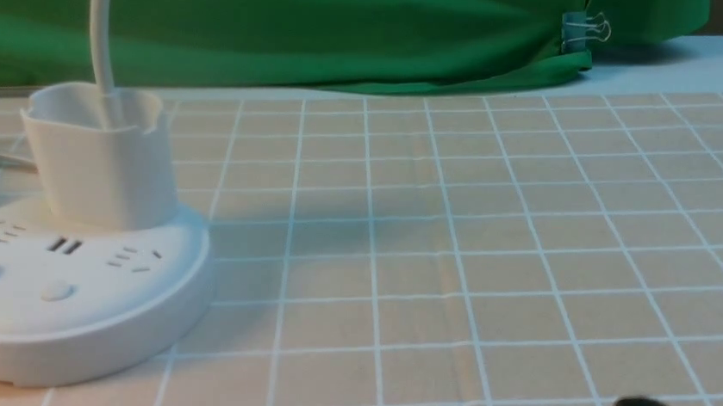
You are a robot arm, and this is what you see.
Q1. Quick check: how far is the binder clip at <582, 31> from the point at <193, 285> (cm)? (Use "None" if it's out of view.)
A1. My estimate is 42.9 centimeters.

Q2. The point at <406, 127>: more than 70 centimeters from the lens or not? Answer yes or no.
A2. no

